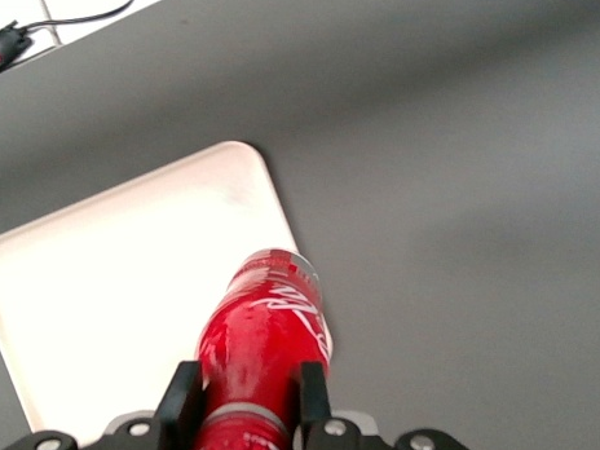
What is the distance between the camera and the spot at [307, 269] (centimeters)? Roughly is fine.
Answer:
About 25 centimeters.
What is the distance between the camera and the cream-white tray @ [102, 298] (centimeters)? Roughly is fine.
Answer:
About 56 centimeters.
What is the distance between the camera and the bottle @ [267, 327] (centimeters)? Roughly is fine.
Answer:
About 16 centimeters.
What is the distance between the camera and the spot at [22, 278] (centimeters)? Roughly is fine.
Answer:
About 57 centimeters.
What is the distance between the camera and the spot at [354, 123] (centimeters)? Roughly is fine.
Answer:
About 52 centimeters.
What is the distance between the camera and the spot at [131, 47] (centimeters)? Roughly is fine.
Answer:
About 54 centimeters.
